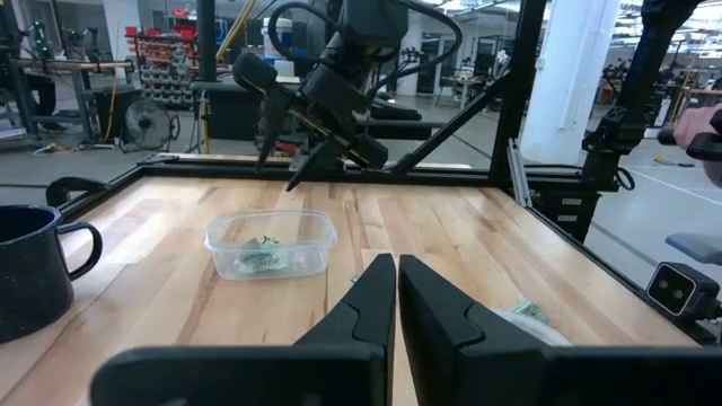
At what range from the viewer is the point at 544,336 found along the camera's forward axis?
12.93 inches

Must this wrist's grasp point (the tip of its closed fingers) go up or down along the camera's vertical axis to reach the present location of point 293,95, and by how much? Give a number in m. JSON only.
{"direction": "up", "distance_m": 0.135}

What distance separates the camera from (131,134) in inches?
119.21

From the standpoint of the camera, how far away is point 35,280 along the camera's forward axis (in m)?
0.311

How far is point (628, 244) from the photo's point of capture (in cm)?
206.6

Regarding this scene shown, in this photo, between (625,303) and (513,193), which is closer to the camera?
(625,303)

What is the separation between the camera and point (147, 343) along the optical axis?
29.2 centimetres

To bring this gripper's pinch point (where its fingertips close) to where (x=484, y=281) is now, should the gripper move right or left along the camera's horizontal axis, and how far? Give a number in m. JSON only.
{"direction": "right", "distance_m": 0.131}

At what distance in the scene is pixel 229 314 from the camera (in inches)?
12.90

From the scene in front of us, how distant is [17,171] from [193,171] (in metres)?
2.729

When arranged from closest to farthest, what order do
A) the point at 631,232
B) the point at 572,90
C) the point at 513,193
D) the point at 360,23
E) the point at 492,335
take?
the point at 492,335
the point at 360,23
the point at 513,193
the point at 631,232
the point at 572,90

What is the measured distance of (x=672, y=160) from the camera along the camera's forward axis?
3600 millimetres

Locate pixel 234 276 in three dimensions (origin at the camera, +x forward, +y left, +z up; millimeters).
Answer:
(375, 134, -72)

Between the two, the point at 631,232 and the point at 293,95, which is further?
the point at 631,232

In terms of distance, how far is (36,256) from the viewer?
30.6 cm

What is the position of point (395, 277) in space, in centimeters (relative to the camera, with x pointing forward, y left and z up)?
(8.8, -0.8, -1.7)

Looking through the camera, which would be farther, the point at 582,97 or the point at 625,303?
the point at 582,97

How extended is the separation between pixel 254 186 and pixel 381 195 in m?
0.226

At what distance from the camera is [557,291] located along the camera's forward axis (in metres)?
0.418

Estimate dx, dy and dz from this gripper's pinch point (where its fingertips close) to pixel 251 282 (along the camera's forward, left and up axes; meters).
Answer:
(0.258, 0.124, -0.058)

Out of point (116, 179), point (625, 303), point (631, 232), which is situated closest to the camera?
point (625, 303)

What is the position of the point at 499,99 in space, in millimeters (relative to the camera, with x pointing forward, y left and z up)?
(705, -261, 206)

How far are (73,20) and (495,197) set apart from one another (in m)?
4.270

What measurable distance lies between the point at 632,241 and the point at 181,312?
2.469m

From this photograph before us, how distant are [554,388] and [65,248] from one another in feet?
1.722

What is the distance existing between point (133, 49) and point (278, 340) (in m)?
3.928

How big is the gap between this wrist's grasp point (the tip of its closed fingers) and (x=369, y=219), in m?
0.447
